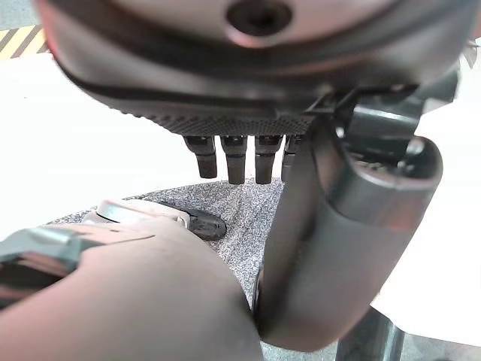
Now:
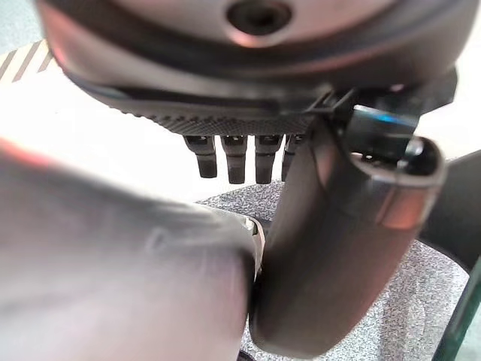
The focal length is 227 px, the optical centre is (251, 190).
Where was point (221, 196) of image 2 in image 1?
[172, 190]
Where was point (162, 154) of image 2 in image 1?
[123, 148]
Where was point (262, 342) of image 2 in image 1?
on the gripper
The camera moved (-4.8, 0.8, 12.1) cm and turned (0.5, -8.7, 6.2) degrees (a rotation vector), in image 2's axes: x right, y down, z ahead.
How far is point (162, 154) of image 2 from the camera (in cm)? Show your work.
Same point in image 1: (123, 148)
Lens distortion: small
Corrected for the turn = (123, 148) rotated by (-0.5, 8.7, -6.2) degrees = (162, 164)
Disparity in y = 164 - 154 = 10 px
Pixels from centre = 164 - 190 = -26 px
Depth = (focal length * move down - pixels from centre * move ahead) / disparity = (227 * 0.8 - (-26) * 12.1) / 10 = (181.6 - (-314.6)) / 10 = 496.2 / 10 = 49.6 cm
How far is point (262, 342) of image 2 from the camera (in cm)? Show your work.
Same point in image 1: it moves with the camera, so can't triangulate
Depth by eye: about 10.1 cm
